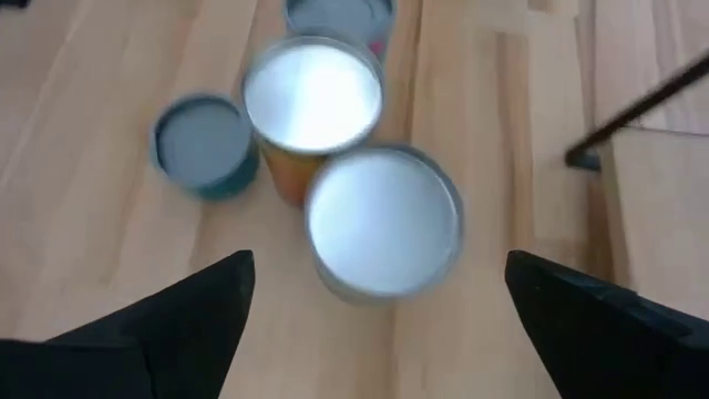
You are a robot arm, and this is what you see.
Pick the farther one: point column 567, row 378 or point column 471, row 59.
point column 471, row 59
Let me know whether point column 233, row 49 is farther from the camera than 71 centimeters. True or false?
false
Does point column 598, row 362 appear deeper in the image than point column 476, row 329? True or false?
false
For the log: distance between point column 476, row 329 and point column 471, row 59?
21.0 centimeters
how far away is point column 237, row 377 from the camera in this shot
21.5 centimeters
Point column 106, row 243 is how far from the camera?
23.4 centimeters
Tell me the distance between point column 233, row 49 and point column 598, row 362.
30.0 centimeters
